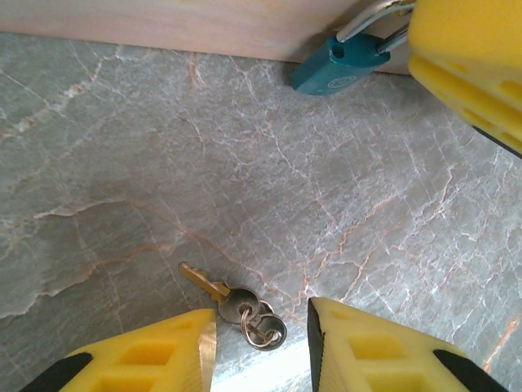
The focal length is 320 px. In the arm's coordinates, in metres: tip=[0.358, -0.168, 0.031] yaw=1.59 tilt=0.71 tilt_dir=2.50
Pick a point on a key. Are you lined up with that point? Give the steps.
Key: pixel (234, 300)
Going straight down, the gripper lands at: (238, 304)
Gap right in the image ≈ -0.001 m
Gap up in the image ≈ 0.001 m
Image right, in the arm's axes = (cos(yaw), sin(yaw)) = (cos(1.59), sin(1.59)) = (-0.019, 1.000)
Image up, in the arm's axes = (-sin(yaw), cos(yaw)) = (-1.000, -0.019)
Move = gap right × image right + gap up × image up = -0.001 × (-0.019, 1.000) + 0.001 × (-1.000, -0.019) = (-0.001, -0.001) m
Goal = tip + move = (0.358, -0.168) + (-0.001, -0.001) = (0.357, -0.169) m
Distance to move = √((-0.001)² + (-0.001)²) = 0.001 m
Lined up (within 0.02 m)? 0.001 < 0.02, so yes
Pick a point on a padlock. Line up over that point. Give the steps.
Padlock: pixel (352, 53)
Going straight down, the gripper lands at: (238, 304)
Gap right in the image ≈ 0.031 m
Gap up in the image ≈ 0.081 m
Image right, in the arm's axes = (cos(yaw), sin(yaw)) = (cos(1.59), sin(1.59)) = (-0.019, 1.000)
Image up, in the arm's axes = (-sin(yaw), cos(yaw)) = (-1.000, -0.019)
Move = gap right × image right + gap up × image up = 0.031 × (-0.019, 1.000) + 0.081 × (-1.000, -0.019) = (-0.082, 0.029) m
Goal = tip + move = (0.358, -0.168) + (-0.082, 0.029) = (0.276, -0.139) m
Distance to move = √((-0.082)² + 0.029²) = 0.087 m
Lined up to begin with (within 0.02 m)? 0.087 ≥ 0.02, so no
